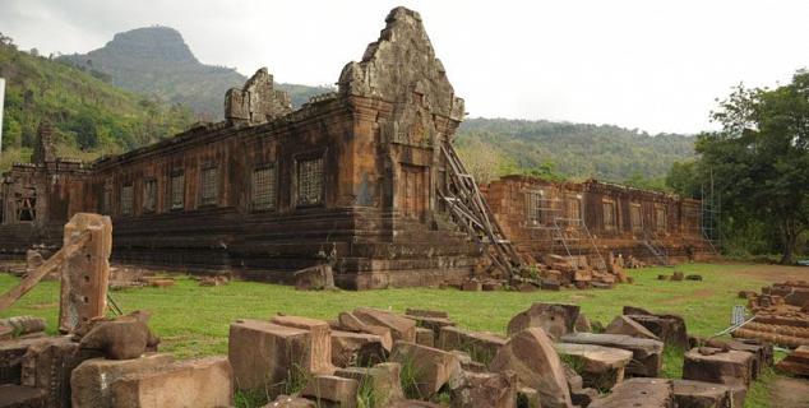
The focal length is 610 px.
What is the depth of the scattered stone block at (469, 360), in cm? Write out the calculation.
Opposite edges: (449, 351), (482, 371)
True size: about 26.4 cm
Size in the image = sqrt((482 - 449)^2 + (371 - 351)^2) = 39 px
Distance = focal length * true size / size in the image = 610 * 26.4 / 39 = 412.9 cm
